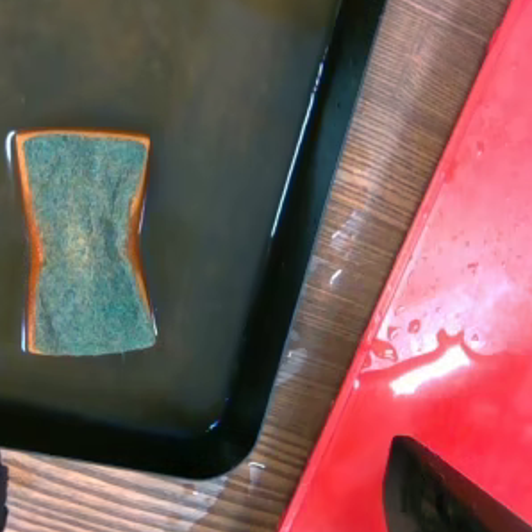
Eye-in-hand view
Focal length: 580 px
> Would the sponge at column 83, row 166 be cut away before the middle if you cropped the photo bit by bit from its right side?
No
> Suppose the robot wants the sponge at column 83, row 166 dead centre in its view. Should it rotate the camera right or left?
Left
